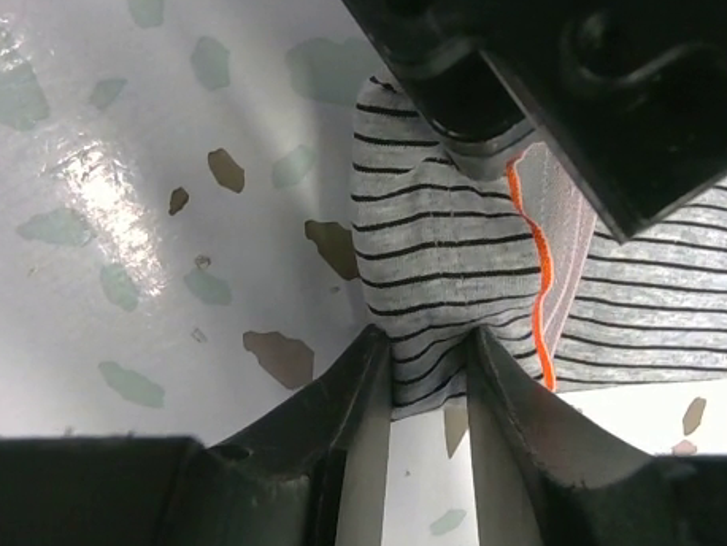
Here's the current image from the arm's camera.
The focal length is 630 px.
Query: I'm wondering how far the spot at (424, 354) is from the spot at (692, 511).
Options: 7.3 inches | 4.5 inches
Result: 4.5 inches
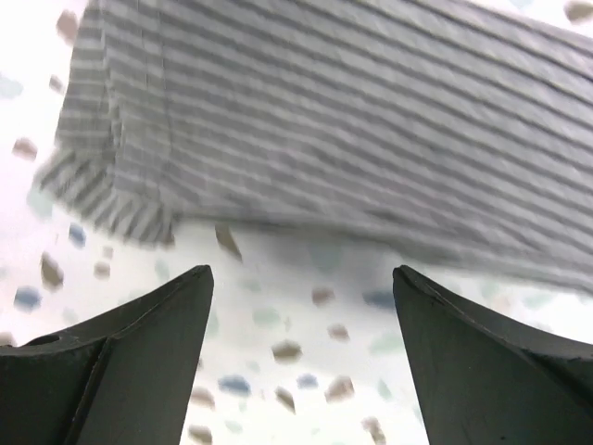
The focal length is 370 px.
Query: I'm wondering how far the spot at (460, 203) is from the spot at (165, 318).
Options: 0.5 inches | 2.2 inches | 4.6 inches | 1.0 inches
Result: 4.6 inches
